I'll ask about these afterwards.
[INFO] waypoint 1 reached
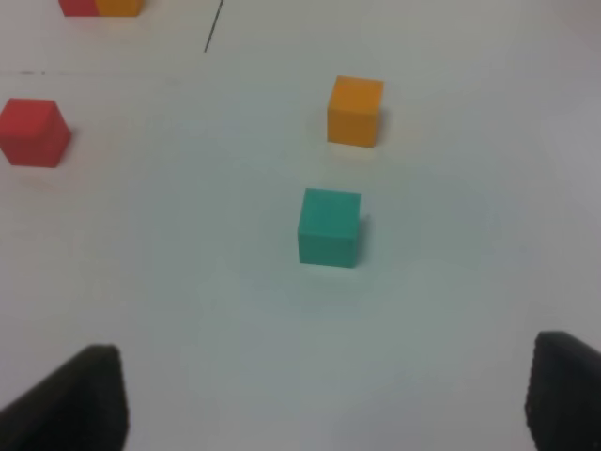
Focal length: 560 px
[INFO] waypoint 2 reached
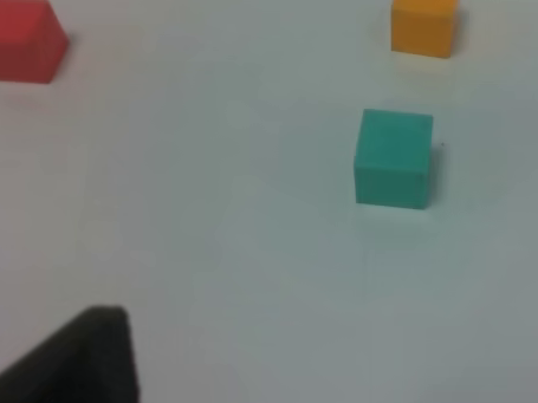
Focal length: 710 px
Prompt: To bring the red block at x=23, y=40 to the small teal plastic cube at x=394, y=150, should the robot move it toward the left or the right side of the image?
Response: Right.

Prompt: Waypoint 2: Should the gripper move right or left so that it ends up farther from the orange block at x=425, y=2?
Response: Left.

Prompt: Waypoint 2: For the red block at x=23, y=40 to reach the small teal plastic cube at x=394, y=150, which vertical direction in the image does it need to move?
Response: Down.

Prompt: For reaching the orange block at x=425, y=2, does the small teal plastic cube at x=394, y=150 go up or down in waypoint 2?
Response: Up.

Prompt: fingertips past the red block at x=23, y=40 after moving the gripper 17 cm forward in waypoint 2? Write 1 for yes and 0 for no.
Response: 0

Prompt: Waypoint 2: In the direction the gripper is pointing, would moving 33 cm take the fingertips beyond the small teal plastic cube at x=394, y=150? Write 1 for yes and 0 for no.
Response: 1

